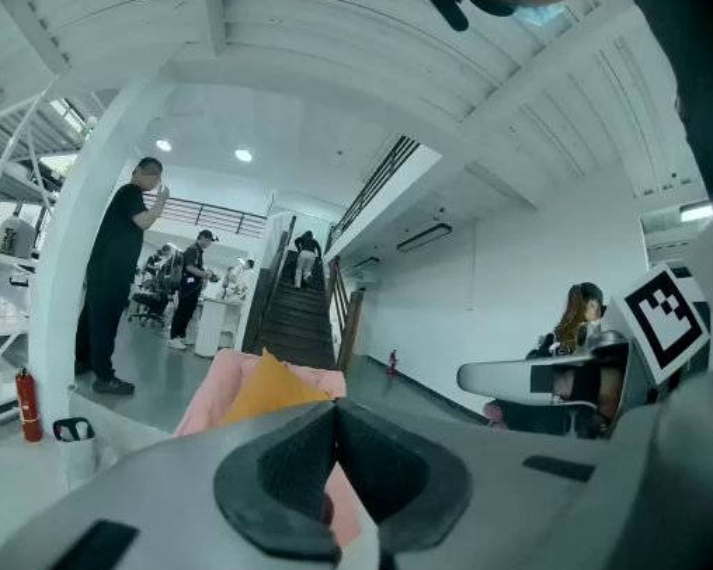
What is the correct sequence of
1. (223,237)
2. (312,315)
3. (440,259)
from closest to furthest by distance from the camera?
(440,259)
(312,315)
(223,237)

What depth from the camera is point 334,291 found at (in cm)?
463.9

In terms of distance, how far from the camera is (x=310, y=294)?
4795 millimetres

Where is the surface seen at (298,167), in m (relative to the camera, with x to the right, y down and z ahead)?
(-1.779, -3.766, 6.122)

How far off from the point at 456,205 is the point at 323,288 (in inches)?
139.77

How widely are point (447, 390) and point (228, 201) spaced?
7.743 metres

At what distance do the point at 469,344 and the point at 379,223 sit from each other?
2165mm

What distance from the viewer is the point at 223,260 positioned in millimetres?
5886

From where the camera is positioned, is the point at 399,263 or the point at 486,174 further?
the point at 399,263

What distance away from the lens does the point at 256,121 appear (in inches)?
166.22

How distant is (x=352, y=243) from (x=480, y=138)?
3.105 m

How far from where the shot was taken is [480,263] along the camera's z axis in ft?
8.801

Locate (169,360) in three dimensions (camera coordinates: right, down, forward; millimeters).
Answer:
(-2080, 826, 1743)

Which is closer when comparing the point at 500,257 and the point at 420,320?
the point at 500,257

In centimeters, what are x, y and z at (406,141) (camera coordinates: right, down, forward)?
(77.3, -214.2, 283.0)

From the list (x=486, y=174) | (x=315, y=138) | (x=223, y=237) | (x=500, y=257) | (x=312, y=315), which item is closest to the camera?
(x=486, y=174)

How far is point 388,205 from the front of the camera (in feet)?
8.890

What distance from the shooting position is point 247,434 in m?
0.059

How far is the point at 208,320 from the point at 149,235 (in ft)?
18.951

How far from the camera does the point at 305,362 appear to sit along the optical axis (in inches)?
116.87

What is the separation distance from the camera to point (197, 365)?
1.880 m

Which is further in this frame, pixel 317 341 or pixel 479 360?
pixel 317 341

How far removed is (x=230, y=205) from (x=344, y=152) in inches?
157.94
